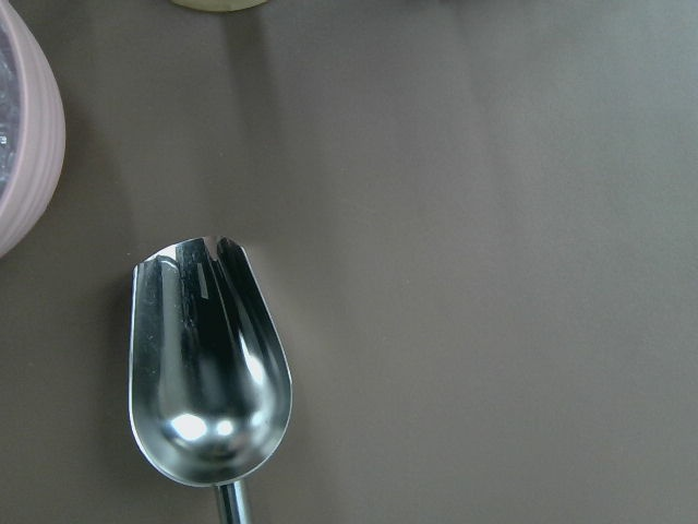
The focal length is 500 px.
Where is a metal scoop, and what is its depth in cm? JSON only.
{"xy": [206, 360], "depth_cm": 31.5}
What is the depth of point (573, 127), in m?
0.330
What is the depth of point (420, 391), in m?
0.336
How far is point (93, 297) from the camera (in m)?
0.334
